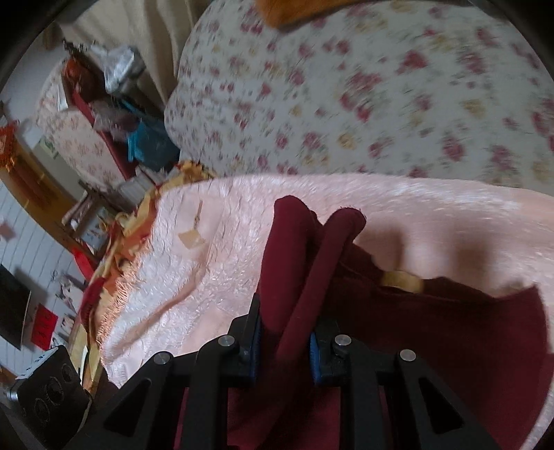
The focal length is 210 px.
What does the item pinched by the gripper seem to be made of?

It seems to be made of soft fabric.

How far from the camera would you say the spot at pixel (381, 142) is?

8 inches.

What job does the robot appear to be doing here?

Picking up or folding cloth

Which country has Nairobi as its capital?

Kenya

Given the spot at pixel (342, 140) and the floral quilt at (380, 103), return the one closer to the camera.

The floral quilt at (380, 103).

nearer the camera? the spot at pixel (199, 325) or the spot at pixel (411, 140)

The spot at pixel (411, 140).

Are the camera and the spot at pixel (223, 276) less than 30 inches apart?

Yes.

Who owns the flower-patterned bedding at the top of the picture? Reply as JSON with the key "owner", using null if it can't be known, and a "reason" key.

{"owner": null, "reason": "The photo can't show who owns it."}

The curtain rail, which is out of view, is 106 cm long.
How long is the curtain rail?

The curtain rail is 106 cm long.

